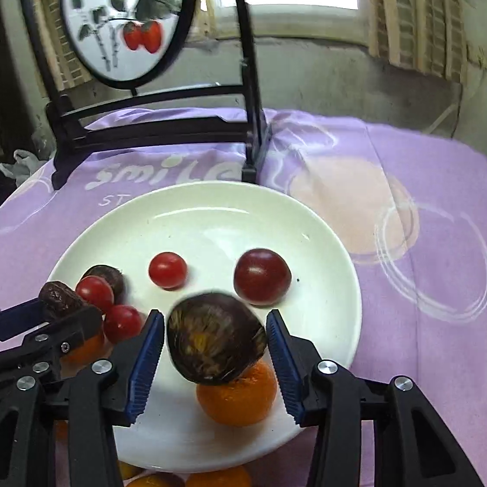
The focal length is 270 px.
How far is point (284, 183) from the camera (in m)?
0.30
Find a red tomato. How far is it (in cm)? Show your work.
Pixel: (167, 271)
Opposite edges: (151, 260), (184, 280)
Size in pixels = √((184 − 151)² + (280 − 260)²) = 39 px
Physical size ≈ 3.1 cm
Distance from the camera = focal length × physical size / size in pixels = 270 × 3.1 / 39 = 21.5 cm
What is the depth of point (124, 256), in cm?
25.3
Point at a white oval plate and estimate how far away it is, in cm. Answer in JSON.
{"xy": [206, 222], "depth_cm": 26.1}
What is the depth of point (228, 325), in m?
0.10
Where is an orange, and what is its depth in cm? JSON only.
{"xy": [241, 402], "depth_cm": 12.2}
